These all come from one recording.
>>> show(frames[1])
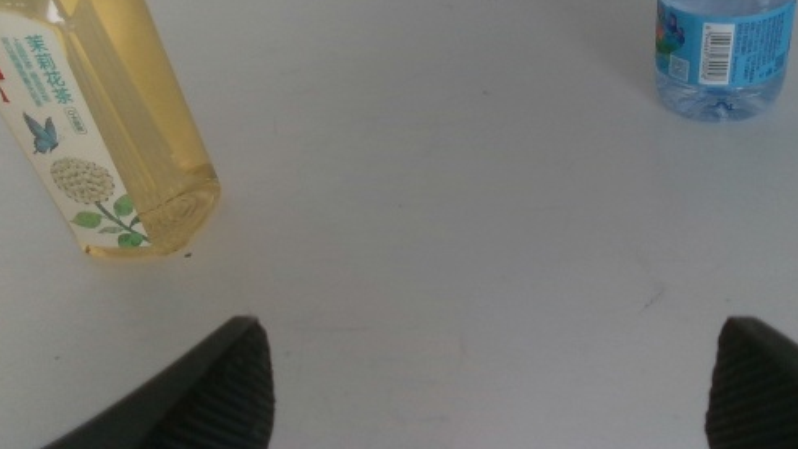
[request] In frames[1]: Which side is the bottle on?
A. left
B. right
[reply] A
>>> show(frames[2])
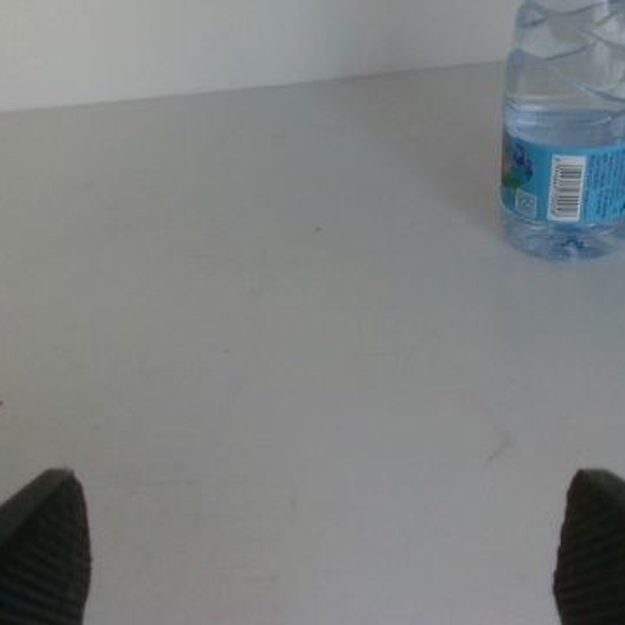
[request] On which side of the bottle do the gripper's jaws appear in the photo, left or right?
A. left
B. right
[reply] A
